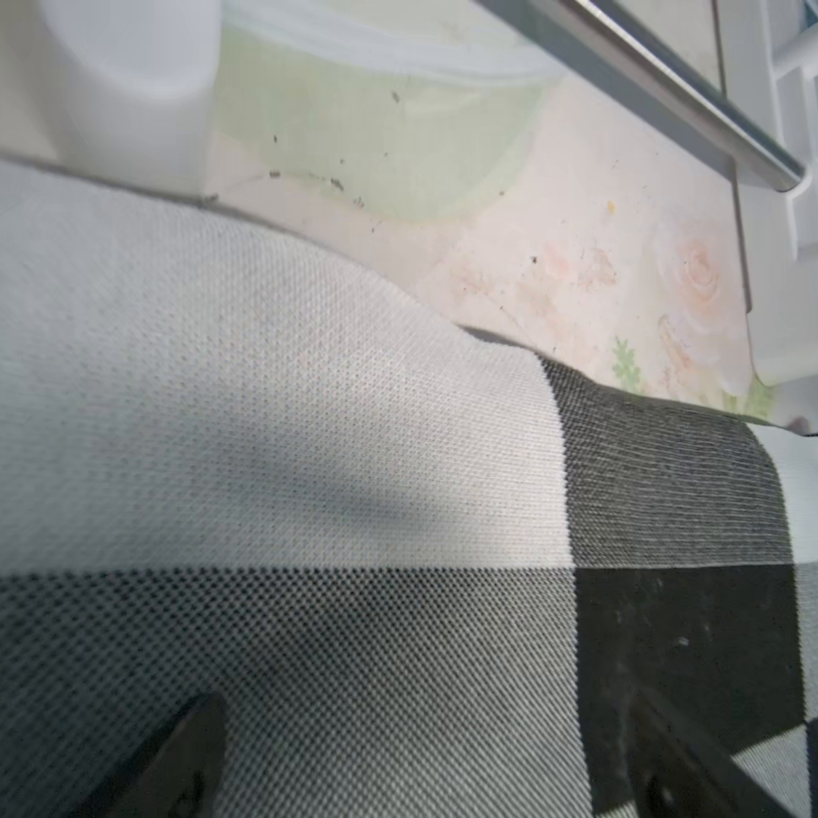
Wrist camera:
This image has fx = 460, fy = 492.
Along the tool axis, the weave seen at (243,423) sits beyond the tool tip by 0.033 metres.
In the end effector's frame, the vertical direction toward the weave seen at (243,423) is up.
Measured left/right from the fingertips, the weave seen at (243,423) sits 0.042 metres left.
